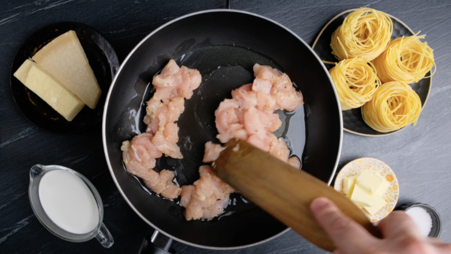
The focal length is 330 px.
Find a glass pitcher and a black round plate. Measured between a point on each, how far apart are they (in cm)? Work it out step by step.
Glass pitcher: pixel (54, 227), depth ≈ 38.0 cm
Black round plate: pixel (326, 55), depth ≈ 42.6 cm
Gap in the image plane ≈ 38.9 cm
Depth gap = 42.6 − 38.0 = 4.6 cm
Total distance = √(gap in the image plane² + depth gap²) = √(38.9² + 4.6²) = 39.2 cm
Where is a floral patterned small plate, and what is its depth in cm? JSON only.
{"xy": [381, 171], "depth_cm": 43.1}
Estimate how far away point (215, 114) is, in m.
0.401
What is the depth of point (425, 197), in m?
0.461
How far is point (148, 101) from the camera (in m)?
0.405
